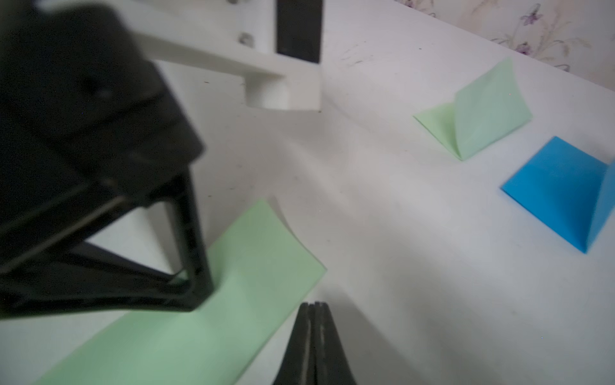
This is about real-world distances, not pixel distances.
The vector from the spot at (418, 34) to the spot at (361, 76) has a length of 18.6 cm.
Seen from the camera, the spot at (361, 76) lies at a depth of 26.0 cm.
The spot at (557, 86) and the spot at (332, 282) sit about 39.2 cm from each other.
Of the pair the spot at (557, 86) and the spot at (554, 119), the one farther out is the spot at (557, 86).
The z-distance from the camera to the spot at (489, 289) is 12.6 cm.
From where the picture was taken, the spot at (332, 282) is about 12.2 cm away.
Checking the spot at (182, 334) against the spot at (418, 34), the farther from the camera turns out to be the spot at (418, 34).
